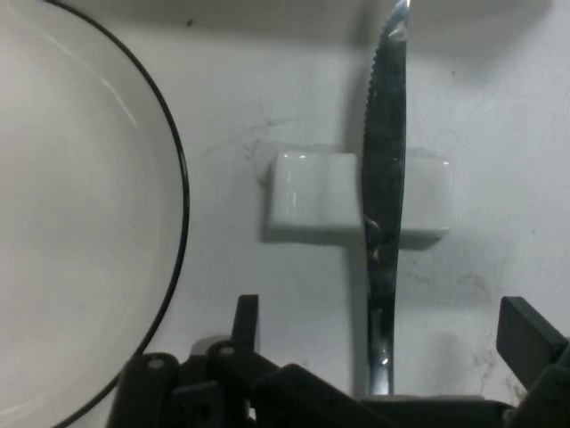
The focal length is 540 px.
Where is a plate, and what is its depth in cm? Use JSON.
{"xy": [93, 180], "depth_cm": 22.3}
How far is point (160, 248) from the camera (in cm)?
21.8
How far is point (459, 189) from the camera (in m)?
0.224
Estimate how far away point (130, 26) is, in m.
0.237
